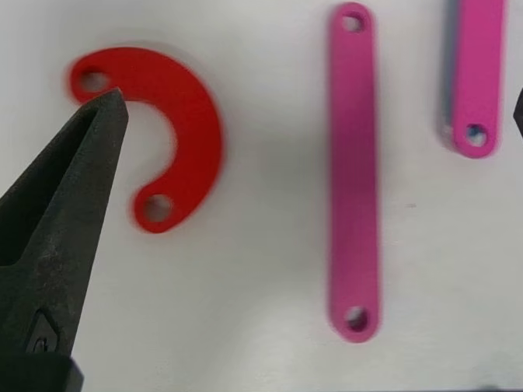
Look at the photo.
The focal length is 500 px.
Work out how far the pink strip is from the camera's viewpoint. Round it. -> About 19 centimetres from the camera.
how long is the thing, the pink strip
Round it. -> About 13 centimetres.
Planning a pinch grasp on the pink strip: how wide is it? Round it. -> I'd estimate 2 centimetres.
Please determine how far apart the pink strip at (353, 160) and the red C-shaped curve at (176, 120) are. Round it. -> Just about 7 centimetres.
